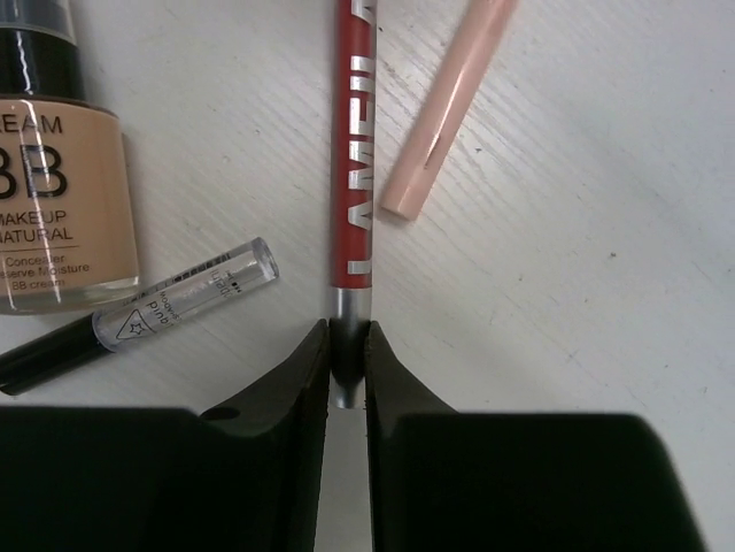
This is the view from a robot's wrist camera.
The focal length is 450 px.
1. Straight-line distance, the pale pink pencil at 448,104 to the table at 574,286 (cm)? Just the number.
7.6
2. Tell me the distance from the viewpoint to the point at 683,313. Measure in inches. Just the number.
6.3
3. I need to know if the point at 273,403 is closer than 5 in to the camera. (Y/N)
Y.
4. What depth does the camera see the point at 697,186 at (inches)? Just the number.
6.1
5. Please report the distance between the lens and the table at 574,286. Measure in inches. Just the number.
6.2
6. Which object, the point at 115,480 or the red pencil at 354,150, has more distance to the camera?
red pencil at 354,150
